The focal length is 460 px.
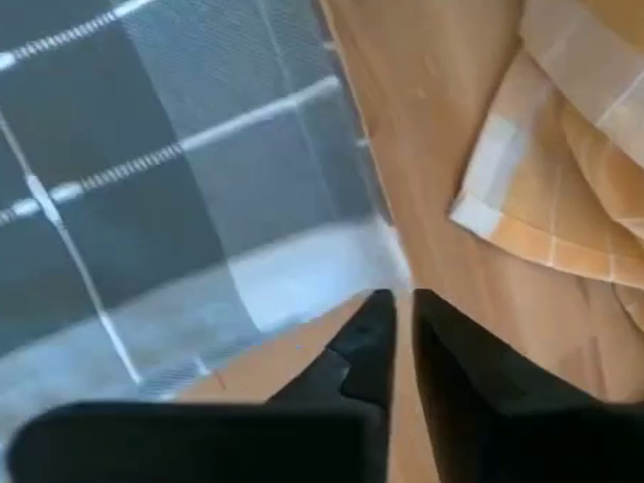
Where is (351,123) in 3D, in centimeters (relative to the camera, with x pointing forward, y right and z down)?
(15.1, 1.0, -3.9)

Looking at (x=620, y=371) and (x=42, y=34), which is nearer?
(x=42, y=34)

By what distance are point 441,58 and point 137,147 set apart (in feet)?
0.35

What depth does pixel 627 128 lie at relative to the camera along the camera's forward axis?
0.13 metres

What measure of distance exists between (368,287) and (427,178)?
4.6cm

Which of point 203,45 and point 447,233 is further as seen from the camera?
point 447,233

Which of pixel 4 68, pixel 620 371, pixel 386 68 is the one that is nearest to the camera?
pixel 4 68

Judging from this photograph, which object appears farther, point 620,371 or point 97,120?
point 620,371

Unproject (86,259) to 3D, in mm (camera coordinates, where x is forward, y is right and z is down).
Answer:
(129, -63, 5)

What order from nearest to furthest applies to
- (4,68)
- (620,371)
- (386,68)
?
(4,68) < (386,68) < (620,371)

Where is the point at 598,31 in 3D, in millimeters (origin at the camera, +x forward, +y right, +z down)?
(136, 88, -67)

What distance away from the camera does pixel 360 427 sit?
35 millimetres

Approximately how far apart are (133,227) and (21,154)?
0.03 meters

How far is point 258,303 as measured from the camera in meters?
0.15

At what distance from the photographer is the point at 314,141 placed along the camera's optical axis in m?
0.15

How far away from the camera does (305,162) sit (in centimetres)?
14.7

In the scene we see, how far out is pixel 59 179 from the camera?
0.12m

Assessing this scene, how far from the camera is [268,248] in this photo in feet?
0.48

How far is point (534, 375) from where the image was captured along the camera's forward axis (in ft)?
0.21

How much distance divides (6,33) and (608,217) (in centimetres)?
21.1

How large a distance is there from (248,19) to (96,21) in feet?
0.13

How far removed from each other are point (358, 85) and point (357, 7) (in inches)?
0.96

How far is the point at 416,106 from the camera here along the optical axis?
15.9cm
